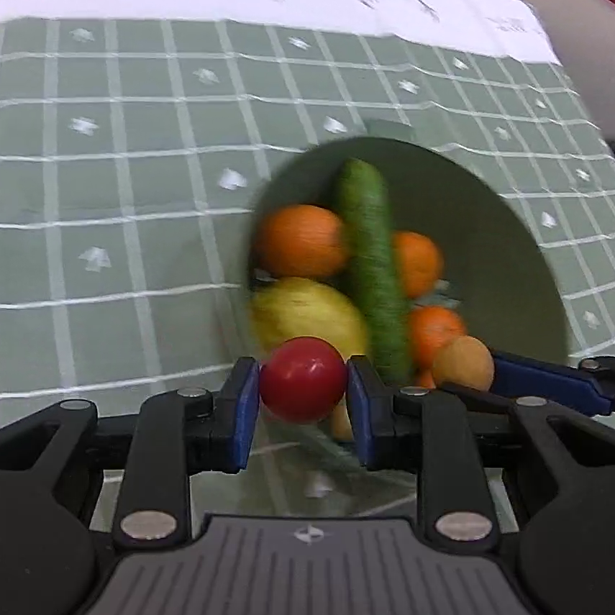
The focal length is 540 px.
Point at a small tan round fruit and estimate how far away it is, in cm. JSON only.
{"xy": [463, 363], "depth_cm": 18.5}
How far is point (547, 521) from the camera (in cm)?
5.7
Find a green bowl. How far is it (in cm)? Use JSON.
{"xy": [499, 275], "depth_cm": 33.2}
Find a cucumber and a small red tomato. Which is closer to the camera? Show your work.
Cucumber: at (363, 201), depth ≈ 29.7 cm
Small red tomato: at (303, 376), depth ≈ 14.3 cm
Depths: 14.3 < 29.7
Closer: small red tomato
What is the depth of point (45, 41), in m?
0.360
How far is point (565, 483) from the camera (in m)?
0.064
